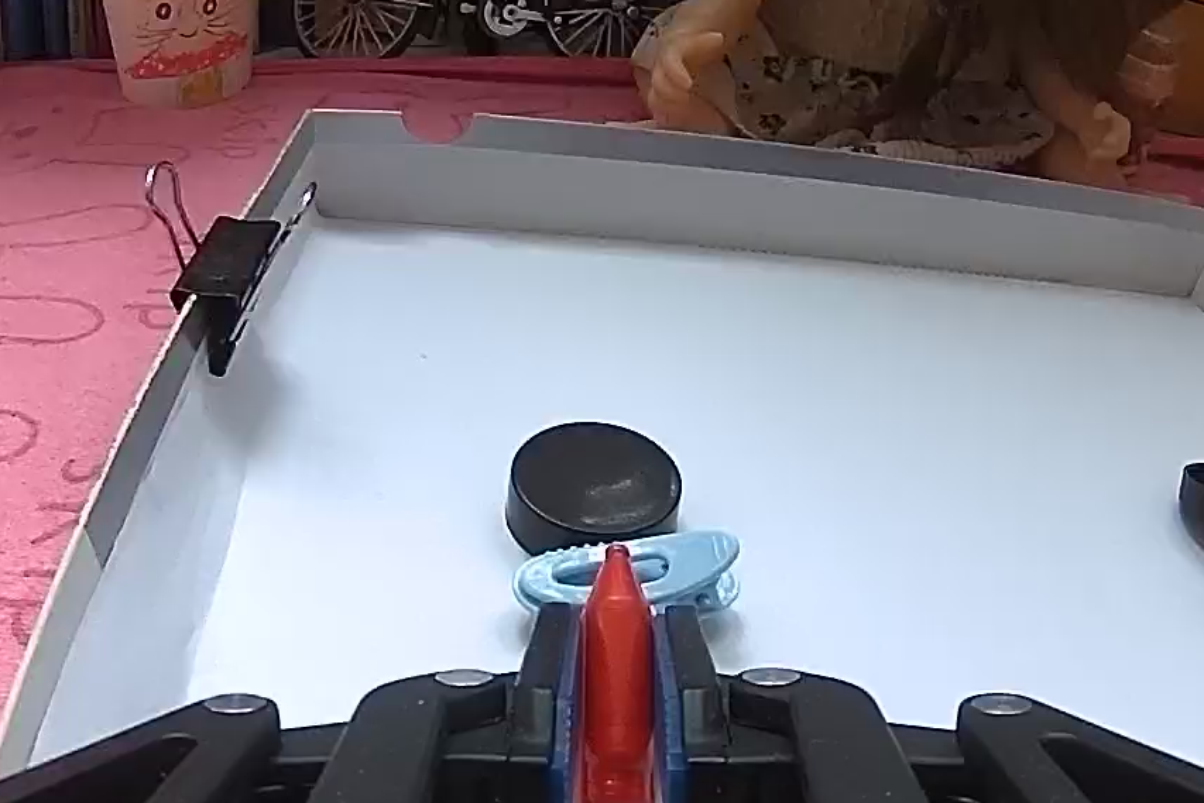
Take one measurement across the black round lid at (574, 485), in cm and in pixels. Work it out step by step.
Actual span ≈ 3.4 cm
Edge pixels: (506, 497), (678, 468)
Apparent span = √((678 - 506)² + (497 - 468)²) = 174 px
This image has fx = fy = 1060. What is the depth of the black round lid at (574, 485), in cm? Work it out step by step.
Depth = focal length × actual span / apparent span = 1060 × 3.4 / 174 = 20.7 cm
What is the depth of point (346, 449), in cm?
21.5
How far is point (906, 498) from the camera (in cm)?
22.7
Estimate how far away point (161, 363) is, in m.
0.180
